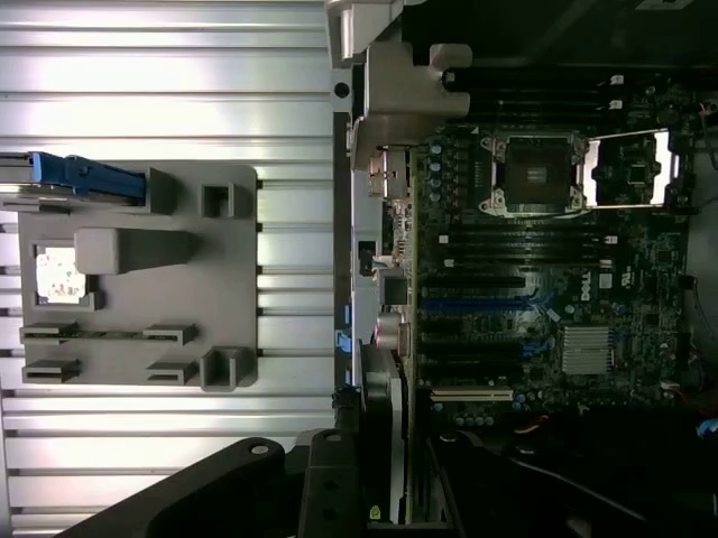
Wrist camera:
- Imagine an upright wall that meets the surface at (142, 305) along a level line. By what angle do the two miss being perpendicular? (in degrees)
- About 3 deg.
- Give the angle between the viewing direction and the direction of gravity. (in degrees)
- About 5 deg.
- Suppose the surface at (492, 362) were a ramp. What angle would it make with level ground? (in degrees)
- About 2 deg.
